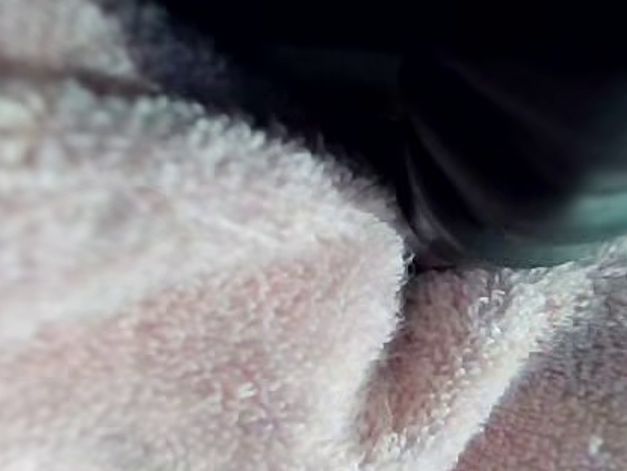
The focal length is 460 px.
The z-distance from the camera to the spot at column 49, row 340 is 8.7 centimeters.
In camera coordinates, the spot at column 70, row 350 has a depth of 8.7 centimeters.
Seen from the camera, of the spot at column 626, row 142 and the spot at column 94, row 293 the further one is the spot at column 94, row 293.
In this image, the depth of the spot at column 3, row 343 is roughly 8.7 centimeters.
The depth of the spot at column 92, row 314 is 8.6 centimeters.
